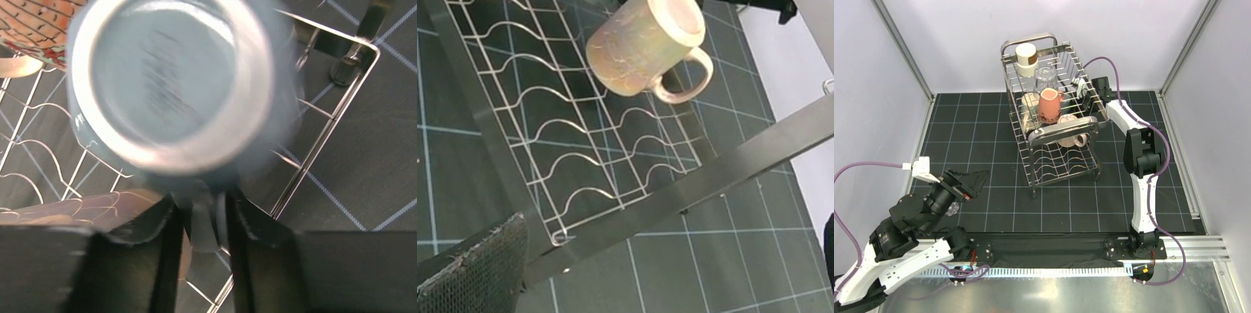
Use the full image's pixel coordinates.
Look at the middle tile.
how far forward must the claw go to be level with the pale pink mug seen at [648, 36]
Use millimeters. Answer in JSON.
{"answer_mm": 349}
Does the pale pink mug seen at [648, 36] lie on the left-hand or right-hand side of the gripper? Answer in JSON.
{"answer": "left"}
